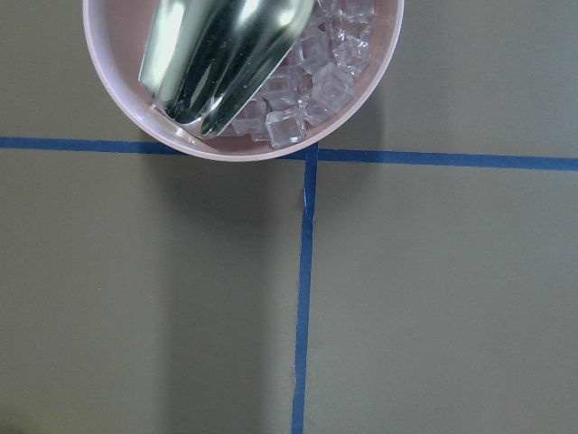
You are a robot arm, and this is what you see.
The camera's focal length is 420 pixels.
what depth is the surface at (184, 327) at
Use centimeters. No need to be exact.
36 centimeters.
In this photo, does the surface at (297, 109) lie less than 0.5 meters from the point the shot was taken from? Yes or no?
Yes.
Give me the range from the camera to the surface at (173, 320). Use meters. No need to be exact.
0.36 meters.
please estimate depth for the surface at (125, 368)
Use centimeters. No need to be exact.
37 centimeters.
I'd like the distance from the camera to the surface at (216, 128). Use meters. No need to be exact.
0.29 meters.
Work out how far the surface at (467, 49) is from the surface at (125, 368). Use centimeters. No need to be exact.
40 centimeters.
